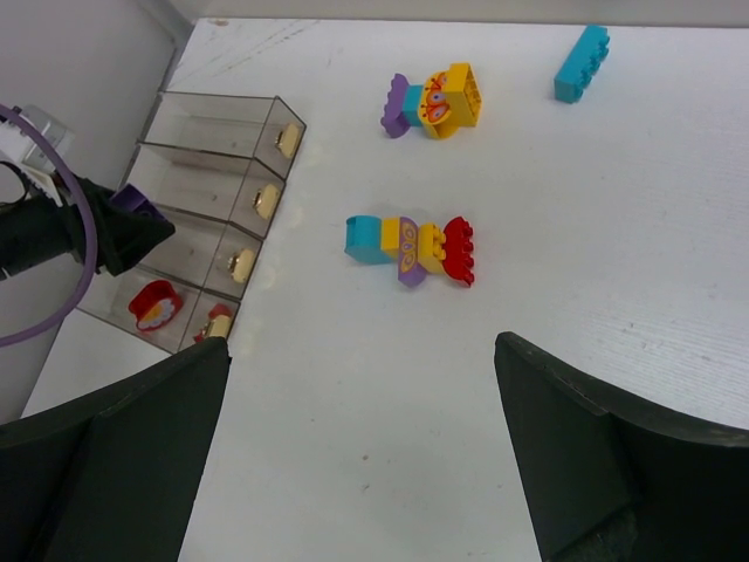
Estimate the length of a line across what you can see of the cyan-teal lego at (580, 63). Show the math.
True size ≈ 3.0 cm
Opposite edges: (569, 56), (595, 72)
Size in the image = √((595 − 569)² + (72 − 56)²) = 31 px
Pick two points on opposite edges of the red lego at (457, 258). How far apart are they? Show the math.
True size ≈ 6.2 cm
Opposite edges: (456, 217), (459, 281)
Size in the image = √((459 − 456)² + (281 − 217)²) = 64 px
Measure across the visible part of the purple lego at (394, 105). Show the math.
True size ≈ 6.4 cm
Opposite edges: (394, 77), (395, 137)
Size in the image = √((395 − 394)² + (137 − 77)²) = 60 px
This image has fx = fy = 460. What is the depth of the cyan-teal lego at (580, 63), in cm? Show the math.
Depth = focal length × true size / size in the image = 460 × 3.0 / 31 = 44.5 cm
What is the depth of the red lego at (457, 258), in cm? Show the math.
Depth = focal length × true size / size in the image = 460 × 6.2 / 64 = 44.6 cm
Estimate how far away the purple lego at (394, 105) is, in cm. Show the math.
Depth = focal length × true size / size in the image = 460 × 6.4 / 60 = 49.1 cm
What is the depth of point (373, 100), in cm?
55.6
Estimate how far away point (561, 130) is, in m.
0.45
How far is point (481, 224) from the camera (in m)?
0.46
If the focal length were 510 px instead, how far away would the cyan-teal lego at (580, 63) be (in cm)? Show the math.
Depth = focal length × true size / size in the image = 510 × 3.0 / 31 = 49.4 cm
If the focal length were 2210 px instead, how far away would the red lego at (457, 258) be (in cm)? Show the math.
Depth = focal length × true size / size in the image = 2210 × 6.2 / 64 = 214.1 cm
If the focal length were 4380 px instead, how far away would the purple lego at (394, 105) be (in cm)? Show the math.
Depth = focal length × true size / size in the image = 4380 × 6.4 / 60 = 467.2 cm
